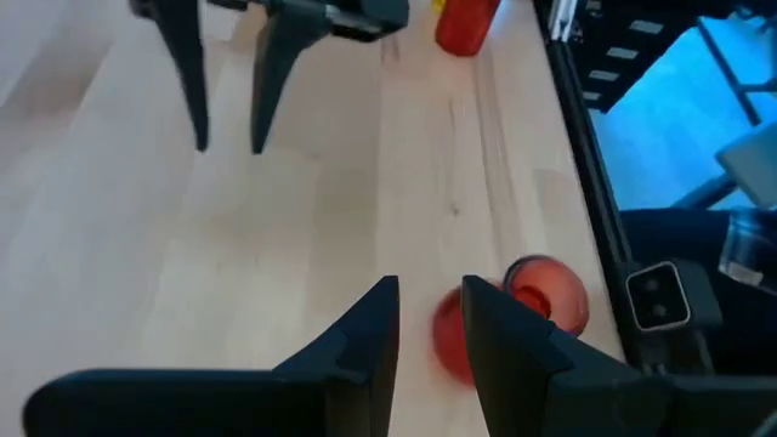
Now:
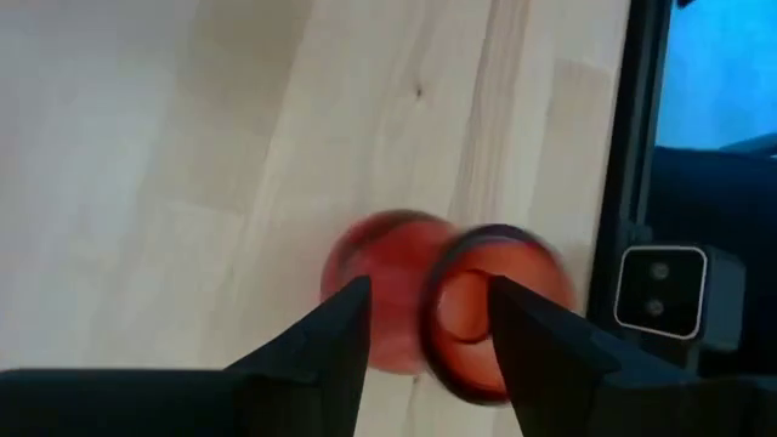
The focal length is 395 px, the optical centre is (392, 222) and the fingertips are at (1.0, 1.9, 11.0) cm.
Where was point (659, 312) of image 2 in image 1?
[664, 312]
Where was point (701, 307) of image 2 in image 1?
[685, 298]
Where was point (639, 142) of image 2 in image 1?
[609, 216]
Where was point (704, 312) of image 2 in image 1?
[688, 300]
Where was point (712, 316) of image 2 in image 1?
[694, 302]
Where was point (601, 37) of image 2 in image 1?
[556, 149]
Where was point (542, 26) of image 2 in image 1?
[517, 152]
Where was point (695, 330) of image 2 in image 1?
[688, 314]
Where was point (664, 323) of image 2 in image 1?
[670, 317]
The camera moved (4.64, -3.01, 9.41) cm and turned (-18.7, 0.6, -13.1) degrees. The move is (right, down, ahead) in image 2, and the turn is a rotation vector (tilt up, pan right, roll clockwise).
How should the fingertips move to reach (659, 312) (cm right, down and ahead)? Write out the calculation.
Same point in image 1: (664, 312)
Lens distortion: small
With the camera's turn undone = (664, 312) rotated by (18.7, -0.6, 13.1) degrees = (635, 238)
Parallax in y = 238 - 312 = -74 px
Pixels from centre = 238 - 222 = 16 px
Depth = (focal length * move down - pixels from centre * move ahead) / parallax = (395 * (-3.01) - 16 * 9.41) / (-74) = (-1188.95 - 150.56) / (-74) = -1339.51 / (-74) = 18.1 cm
Right of the camera ~ 12.4 cm
Down from the camera ~ 4.2 cm
Offset = (right, down, depth) - fingertips = (12.4, 4.2, 18.1) - (1.0, 1.9, 11.0) = (11.4, 2.3, 7.1) cm
Would the fingertips close on that exact spot? no
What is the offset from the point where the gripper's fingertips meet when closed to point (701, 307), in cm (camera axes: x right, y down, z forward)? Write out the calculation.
Same point in image 1: (685, 298)
Lens distortion: small
With the camera's turn undone = (685, 298) rotated by (18.7, -0.6, 13.1) degrees = (659, 230)
Parallax in y = 230 - 307 = -77 px
Pixels from centre = 230 - 222 = 8 px
Depth = (focal length * move down - pixels from centre * move ahead) / parallax = (395 * (-3.01) - 8 * 9.41) / (-77) = (-1188.95 - 75.28) / (-77) = -1264.23 / (-77) = 16.4 cm
Right of the camera ~ 13.0 cm
Down from the camera ~ 3.6 cm
Offset = (right, down, depth) - fingertips = (13.0, 3.6, 16.4) - (1.0, 1.9, 11.0) = (12.0, 1.7, 5.4) cm
Would the fingertips close on that exact spot? no
